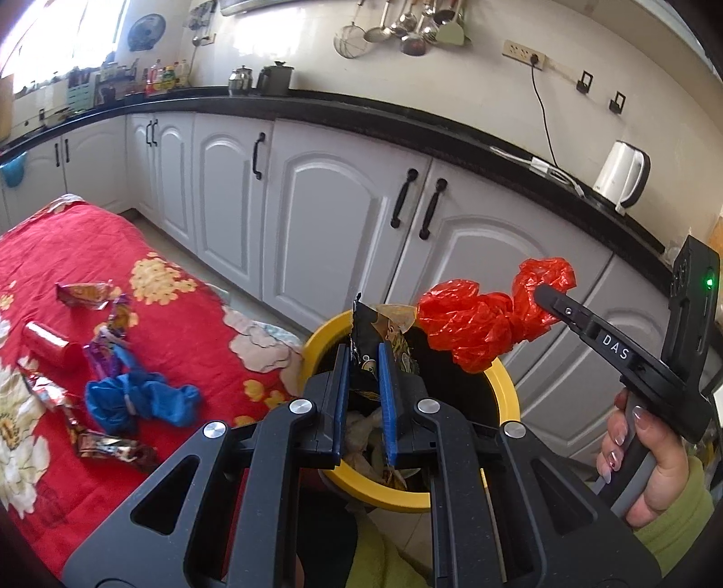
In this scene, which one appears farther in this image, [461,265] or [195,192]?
[195,192]

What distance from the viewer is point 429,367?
0.404 metres

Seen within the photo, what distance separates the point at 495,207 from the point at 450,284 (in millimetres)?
329

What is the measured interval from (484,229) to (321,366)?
0.379 m

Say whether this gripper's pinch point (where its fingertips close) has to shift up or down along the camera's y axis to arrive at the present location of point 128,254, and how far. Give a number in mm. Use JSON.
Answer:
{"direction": "up", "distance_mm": 75}

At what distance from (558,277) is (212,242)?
1042mm

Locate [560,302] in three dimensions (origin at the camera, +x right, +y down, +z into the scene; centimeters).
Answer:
(15.6, 1.1, 17.7)

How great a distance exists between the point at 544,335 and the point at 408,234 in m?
0.372

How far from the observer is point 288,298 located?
0.844m

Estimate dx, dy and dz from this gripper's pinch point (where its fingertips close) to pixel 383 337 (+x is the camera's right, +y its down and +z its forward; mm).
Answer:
(11, -12, -2)

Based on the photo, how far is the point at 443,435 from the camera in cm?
6.4

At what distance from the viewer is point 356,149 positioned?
52.0cm

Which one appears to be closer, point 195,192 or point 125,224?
point 125,224

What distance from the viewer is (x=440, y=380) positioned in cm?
40.5

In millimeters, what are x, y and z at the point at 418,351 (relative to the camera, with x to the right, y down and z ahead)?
(85, 95, 401)

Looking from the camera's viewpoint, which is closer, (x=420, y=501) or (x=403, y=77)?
(x=420, y=501)

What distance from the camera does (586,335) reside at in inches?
5.28

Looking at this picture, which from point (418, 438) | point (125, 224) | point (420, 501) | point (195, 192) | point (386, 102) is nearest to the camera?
point (418, 438)

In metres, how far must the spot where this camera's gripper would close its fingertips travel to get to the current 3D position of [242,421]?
0.114

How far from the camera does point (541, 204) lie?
396mm

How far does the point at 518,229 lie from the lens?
444 mm

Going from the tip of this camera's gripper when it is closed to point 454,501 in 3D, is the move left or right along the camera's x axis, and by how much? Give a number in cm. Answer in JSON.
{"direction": "right", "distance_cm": 1.9}

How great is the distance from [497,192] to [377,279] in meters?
0.334

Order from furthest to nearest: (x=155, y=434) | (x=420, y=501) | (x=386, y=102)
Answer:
(x=386, y=102) > (x=420, y=501) > (x=155, y=434)

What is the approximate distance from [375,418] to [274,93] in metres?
1.291

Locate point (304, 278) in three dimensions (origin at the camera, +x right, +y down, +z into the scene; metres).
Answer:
(-0.158, -0.027, 0.764)

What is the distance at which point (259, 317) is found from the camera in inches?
37.80
